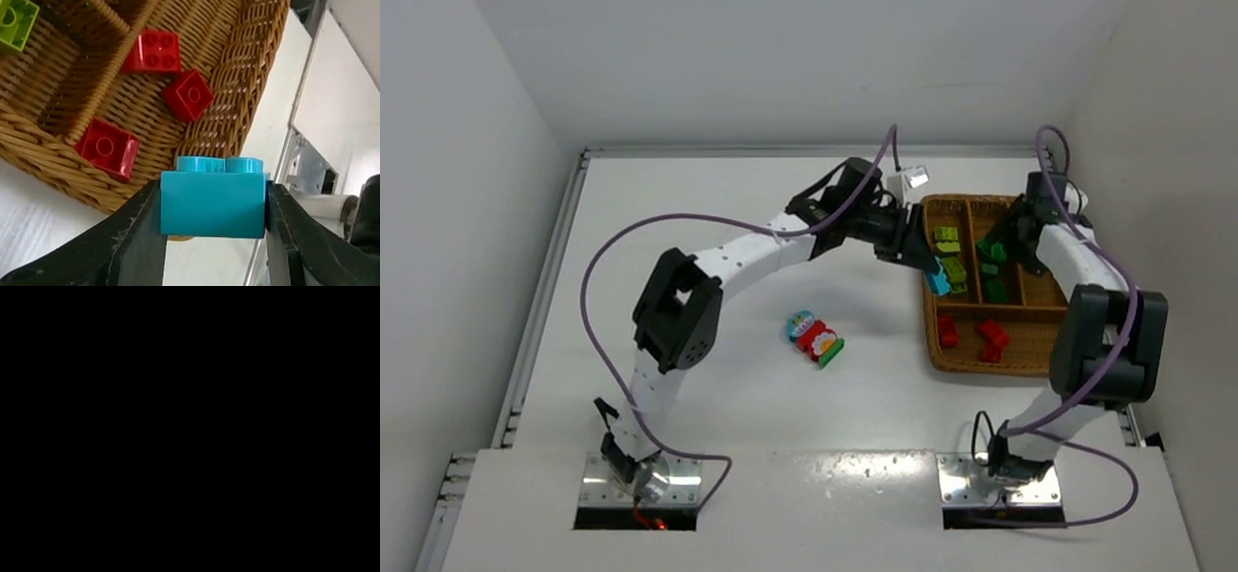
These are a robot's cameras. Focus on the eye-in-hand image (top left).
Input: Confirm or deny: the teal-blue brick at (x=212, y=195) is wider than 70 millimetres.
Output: no
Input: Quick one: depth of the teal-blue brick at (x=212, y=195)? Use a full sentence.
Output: From the lens, the teal-blue brick at (x=212, y=195) is about 12.8 centimetres away.
